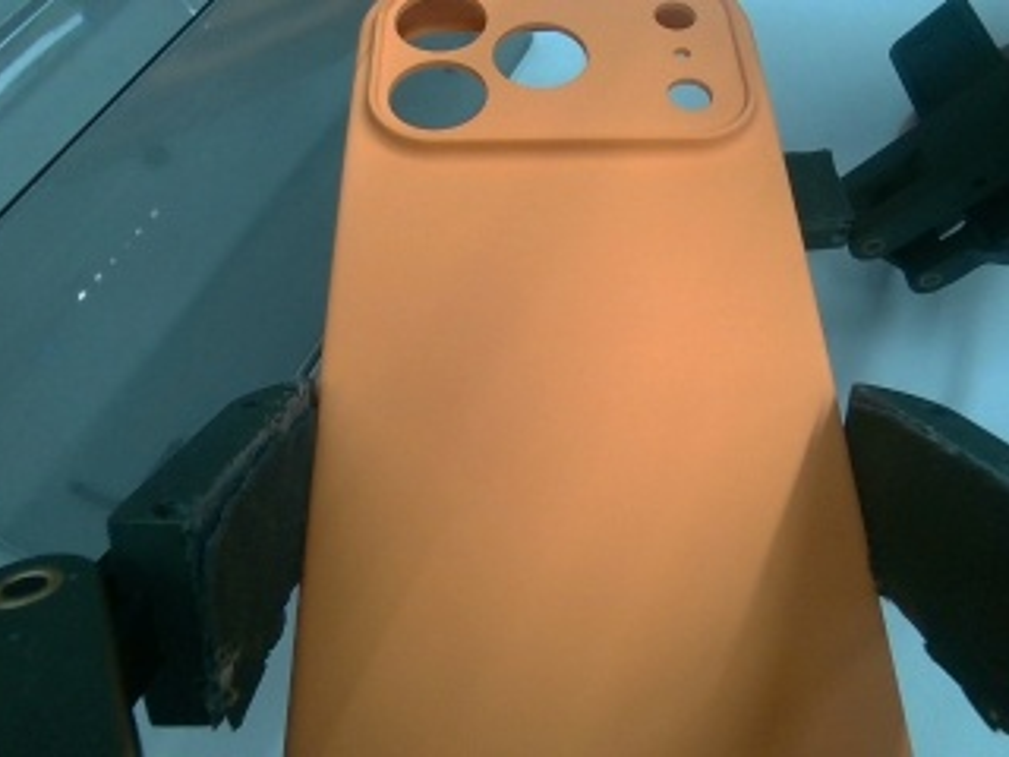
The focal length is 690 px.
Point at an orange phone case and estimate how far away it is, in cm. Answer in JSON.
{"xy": [588, 591], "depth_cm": 7.8}
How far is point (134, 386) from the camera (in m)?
0.180
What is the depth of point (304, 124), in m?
0.219
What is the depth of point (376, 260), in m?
0.094
